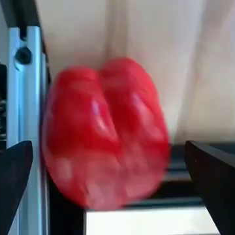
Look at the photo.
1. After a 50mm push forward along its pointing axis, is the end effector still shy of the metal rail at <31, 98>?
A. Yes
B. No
B. No
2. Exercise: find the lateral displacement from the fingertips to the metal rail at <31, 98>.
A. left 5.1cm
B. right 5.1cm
A. left 5.1cm
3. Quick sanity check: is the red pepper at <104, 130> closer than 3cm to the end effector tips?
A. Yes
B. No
A. Yes
